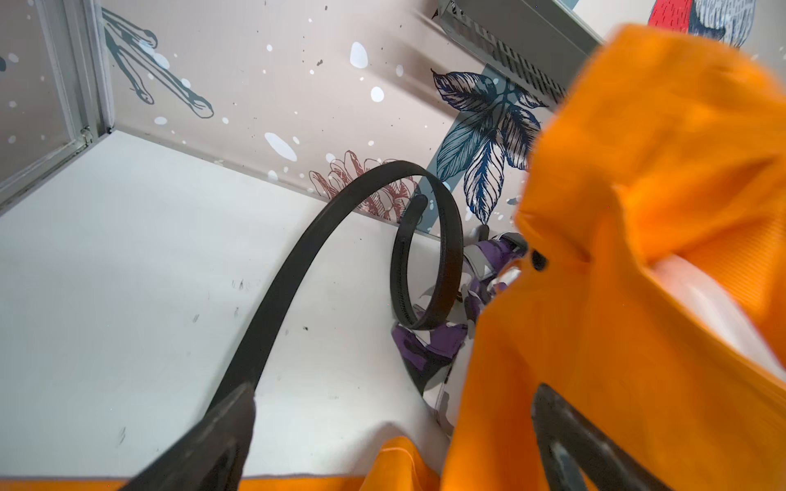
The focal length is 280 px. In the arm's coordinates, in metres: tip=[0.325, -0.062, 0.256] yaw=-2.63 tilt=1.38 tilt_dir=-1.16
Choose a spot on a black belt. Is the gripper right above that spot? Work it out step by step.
Black belt: pixel (247, 365)
Spot straight below the gripper: below the picture
Offset right in the picture ≈ -0.052 m
Offset up in the picture ≈ 0.108 m
Picture right, in the arm's axes = (cos(yaw), sin(yaw)) = (cos(-2.63), sin(-2.63)) = (-0.872, -0.490)
Picture up, in the arm's axes = (-sin(yaw), cos(yaw)) = (0.490, -0.872)
Move = offset right × picture right + offset up × picture up = -0.052 × (-0.872, -0.490) + 0.108 × (0.490, -0.872) = (0.098, -0.069) m
Target = tip + move = (0.325, -0.062) + (0.098, -0.069) = (0.423, -0.131) m
Length of the move = √(0.098² + (-0.069)²) = 0.120 m
Lined up (within 0.02 m)? 0.120 ≥ 0.02, so no
